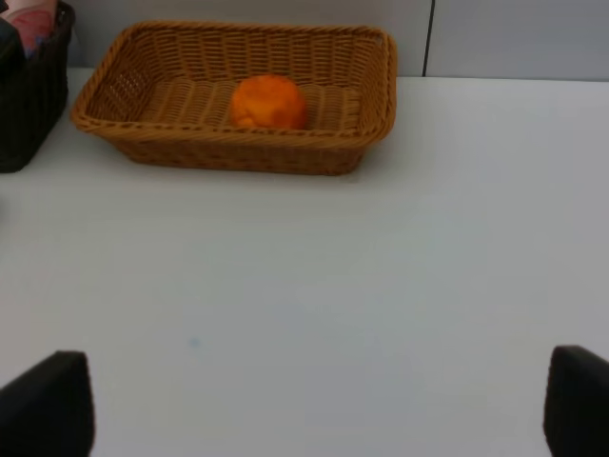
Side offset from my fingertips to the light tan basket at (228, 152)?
Left by 7.2cm.
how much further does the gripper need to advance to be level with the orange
43.9cm.
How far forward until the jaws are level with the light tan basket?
42.6cm.
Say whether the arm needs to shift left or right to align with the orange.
Left.
